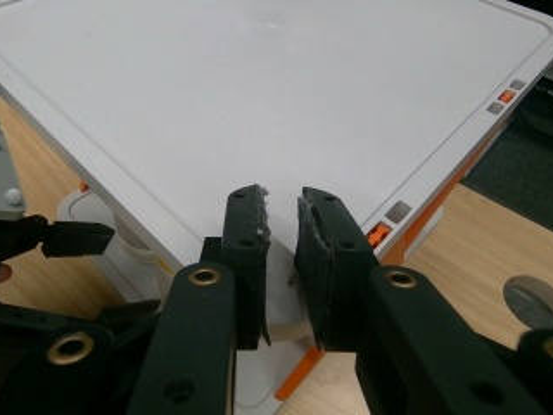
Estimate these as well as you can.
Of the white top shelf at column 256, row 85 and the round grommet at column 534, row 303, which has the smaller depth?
The white top shelf
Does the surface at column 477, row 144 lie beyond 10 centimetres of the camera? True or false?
True
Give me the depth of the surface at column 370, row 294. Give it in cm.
Around 6.9 centimetres
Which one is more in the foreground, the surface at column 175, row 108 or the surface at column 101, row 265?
The surface at column 175, row 108
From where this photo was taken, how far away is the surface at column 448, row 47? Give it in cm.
Around 20.4 centimetres
